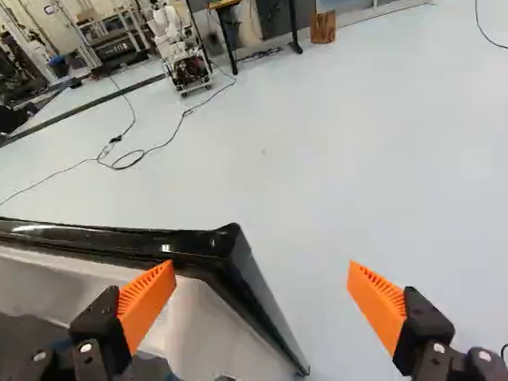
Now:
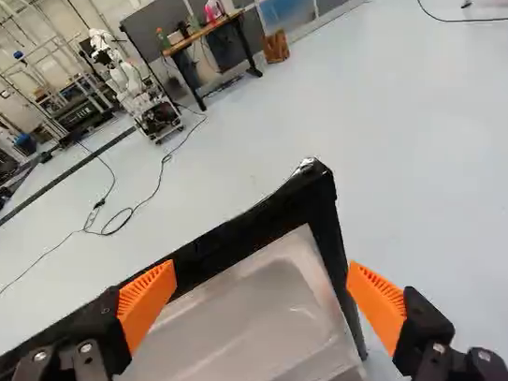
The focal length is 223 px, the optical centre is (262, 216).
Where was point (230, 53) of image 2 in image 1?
[276, 22]
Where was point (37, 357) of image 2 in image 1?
on the gripper
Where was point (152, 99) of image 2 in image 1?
[188, 50]
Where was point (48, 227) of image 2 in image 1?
[64, 149]
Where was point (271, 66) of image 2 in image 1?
[314, 46]
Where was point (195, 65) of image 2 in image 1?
[238, 25]
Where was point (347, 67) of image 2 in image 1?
[385, 66]
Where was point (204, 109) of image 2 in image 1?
[235, 72]
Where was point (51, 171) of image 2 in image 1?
[78, 98]
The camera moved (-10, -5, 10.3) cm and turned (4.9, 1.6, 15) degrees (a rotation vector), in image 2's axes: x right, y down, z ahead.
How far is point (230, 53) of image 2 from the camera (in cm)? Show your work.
Match in image 1: (276, 22)
Lens distortion: small
With the camera's turn undone = (276, 22) rotated by (-4.9, -1.6, -15) degrees = (224, 56)
Parallax in x = 224 − 230 = -6 px, too small to triangulate
Depth ≈ 314.2 cm
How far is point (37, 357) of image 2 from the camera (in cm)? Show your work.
Match in image 1: it moves with the camera, so can't triangulate
Depth ≈ 9.6 cm
